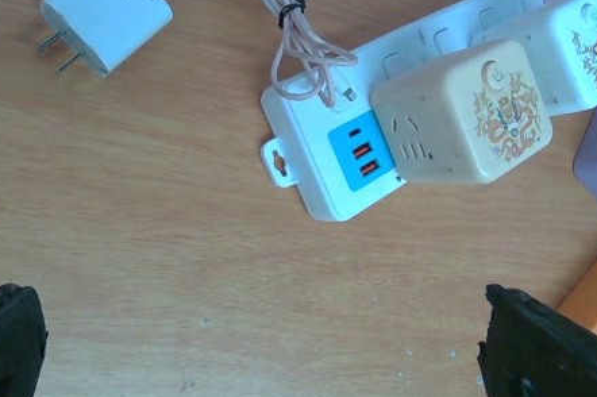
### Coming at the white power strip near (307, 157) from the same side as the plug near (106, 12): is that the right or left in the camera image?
left

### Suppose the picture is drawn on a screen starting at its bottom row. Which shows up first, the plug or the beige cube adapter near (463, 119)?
the beige cube adapter

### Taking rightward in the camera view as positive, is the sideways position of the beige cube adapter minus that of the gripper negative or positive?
positive

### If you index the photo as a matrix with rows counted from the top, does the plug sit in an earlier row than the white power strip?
yes

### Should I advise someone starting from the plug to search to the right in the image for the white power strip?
yes

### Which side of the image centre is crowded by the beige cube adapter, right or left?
right

